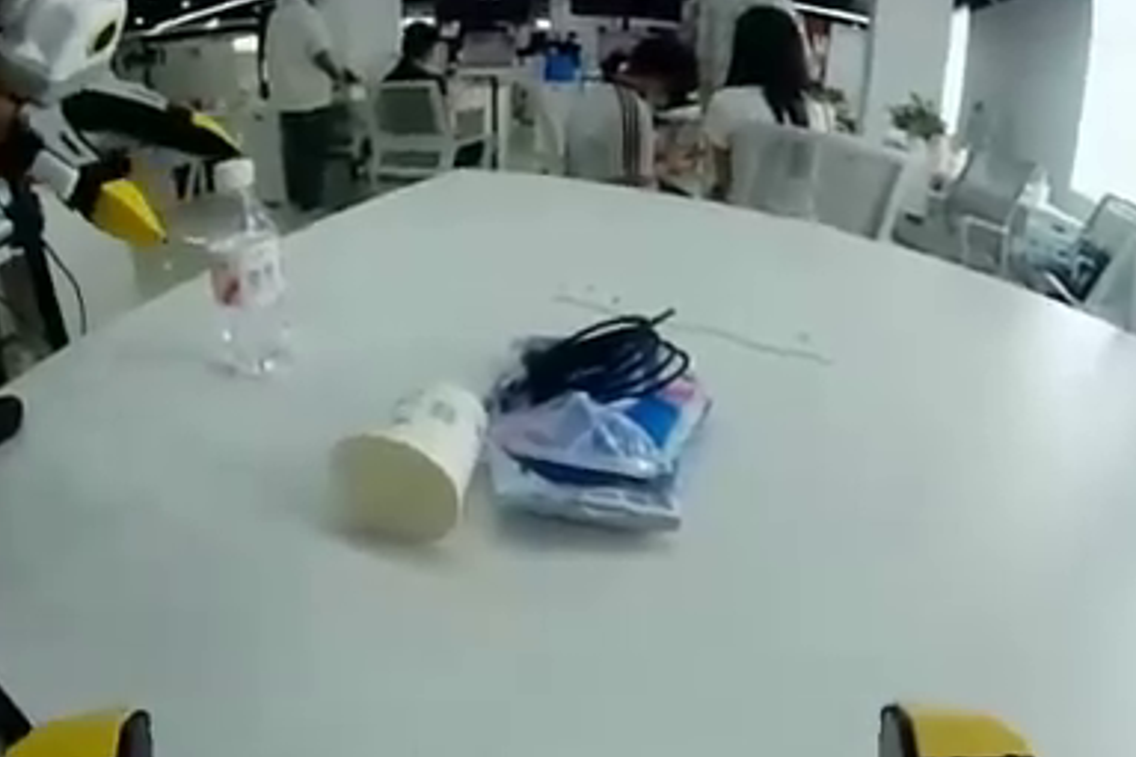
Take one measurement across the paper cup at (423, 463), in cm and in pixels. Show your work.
Actual size ≈ 6.8 cm
Edges: (346, 436), (469, 479)
Size in pixels = √((469 - 346)² + (479 - 436)²) = 130 px
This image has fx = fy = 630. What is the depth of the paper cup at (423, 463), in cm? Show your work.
Distance = focal length · actual size / size in pixels = 630 · 6.8 / 130 = 33.0 cm
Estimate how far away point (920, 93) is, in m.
3.812
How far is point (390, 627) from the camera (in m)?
0.287
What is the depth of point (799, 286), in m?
0.696
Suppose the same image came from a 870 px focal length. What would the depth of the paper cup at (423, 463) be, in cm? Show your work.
Distance = focal length · actual size / size in pixels = 870 · 6.8 / 130 = 45.5 cm
